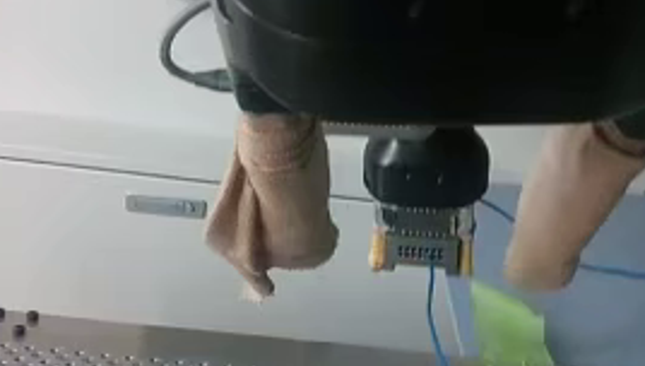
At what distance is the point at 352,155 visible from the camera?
44.00 inches

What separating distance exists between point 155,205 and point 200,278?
0.126m

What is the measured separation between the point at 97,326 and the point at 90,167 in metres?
0.463

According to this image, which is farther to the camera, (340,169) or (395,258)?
(340,169)

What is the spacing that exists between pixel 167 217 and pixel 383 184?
0.760m

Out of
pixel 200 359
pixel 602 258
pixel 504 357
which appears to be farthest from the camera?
pixel 602 258

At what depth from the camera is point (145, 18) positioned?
1.242m

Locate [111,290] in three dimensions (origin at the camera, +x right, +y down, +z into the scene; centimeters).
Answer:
(-30.9, 15.8, 111.2)

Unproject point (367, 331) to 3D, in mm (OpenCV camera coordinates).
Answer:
(66, 220, 1079)

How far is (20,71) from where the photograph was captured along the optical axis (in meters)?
1.257

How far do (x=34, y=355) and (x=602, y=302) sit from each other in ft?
1.984

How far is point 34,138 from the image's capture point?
1147 mm

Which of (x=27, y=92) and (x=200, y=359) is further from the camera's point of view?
(x=27, y=92)

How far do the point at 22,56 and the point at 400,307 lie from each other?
740 mm

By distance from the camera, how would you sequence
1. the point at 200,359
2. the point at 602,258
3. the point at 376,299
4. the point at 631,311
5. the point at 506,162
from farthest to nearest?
the point at 506,162 > the point at 376,299 > the point at 602,258 > the point at 631,311 > the point at 200,359

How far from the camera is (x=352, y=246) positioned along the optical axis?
1.088 meters

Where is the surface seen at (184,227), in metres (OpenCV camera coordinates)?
(-0.203, 0.066, 1.100)

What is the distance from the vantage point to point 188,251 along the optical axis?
3.620 feet

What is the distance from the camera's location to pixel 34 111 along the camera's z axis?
1.271m

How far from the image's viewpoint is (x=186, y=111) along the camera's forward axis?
1269mm

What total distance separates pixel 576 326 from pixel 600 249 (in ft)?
0.725

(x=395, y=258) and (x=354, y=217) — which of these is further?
(x=354, y=217)

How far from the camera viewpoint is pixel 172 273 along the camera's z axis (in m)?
1.108
